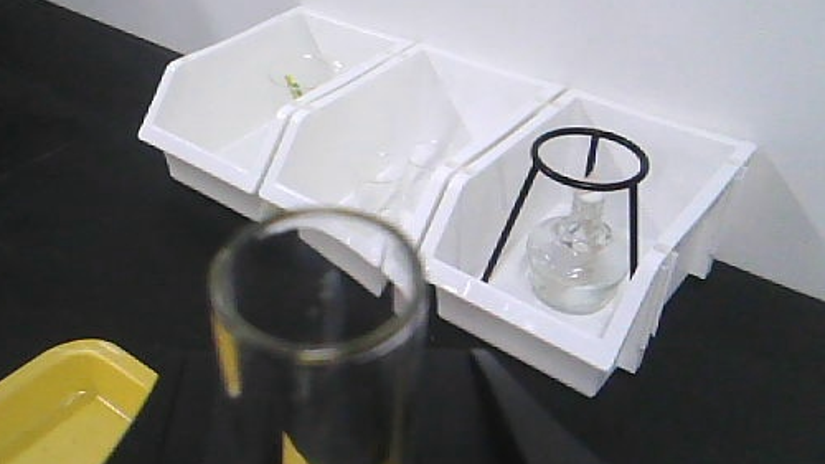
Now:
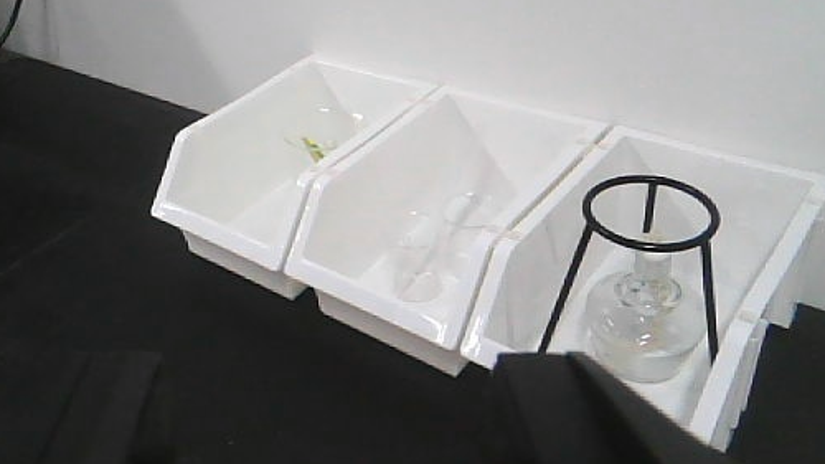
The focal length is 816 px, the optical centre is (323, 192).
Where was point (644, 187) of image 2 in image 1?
[587, 139]
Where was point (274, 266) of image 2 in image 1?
[250, 189]
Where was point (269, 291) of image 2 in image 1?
[242, 216]
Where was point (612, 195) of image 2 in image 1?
[559, 144]
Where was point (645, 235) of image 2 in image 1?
[584, 178]
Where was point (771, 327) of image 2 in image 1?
[689, 276]
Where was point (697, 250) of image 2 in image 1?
[626, 191]
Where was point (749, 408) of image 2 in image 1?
[659, 334]
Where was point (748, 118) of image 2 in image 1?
[685, 87]
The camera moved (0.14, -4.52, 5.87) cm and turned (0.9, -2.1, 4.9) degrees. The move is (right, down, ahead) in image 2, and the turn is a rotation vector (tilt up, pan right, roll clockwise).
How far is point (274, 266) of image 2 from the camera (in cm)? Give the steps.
In image 1: (250, 189)
Lens distortion: small
Corrected for the turn = (250, 189) rotated by (-0.9, 2.1, -4.9) degrees = (281, 207)
Shift in y = 207 - 266 = -59 px
Pixels from centre = 207 - 192 = 15 px
Depth = (focal length * move down - pixels from centre * move ahead) / shift = (816 * (-4.52) - 15 * 5.87) / (-59) = (-3688.32 - 88.05) / (-59) = -3776.37 / (-59) = 64.0 cm
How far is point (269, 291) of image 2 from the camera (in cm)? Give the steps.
In image 1: (242, 216)
Lens distortion: small
Corrected for the turn = (242, 216) rotated by (-0.9, 2.1, -4.9) degrees = (275, 234)
Shift in y = 234 - 291 = -57 px
Pixels from centre = 234 - 192 = 42 px
Depth = (focal length * move down - pixels from centre * move ahead) / shift = (816 * (-4.52) - 42 * 5.87) / (-57) = (-3688.32 - 246.54) / (-57) = -3934.86 / (-57) = 69.0 cm
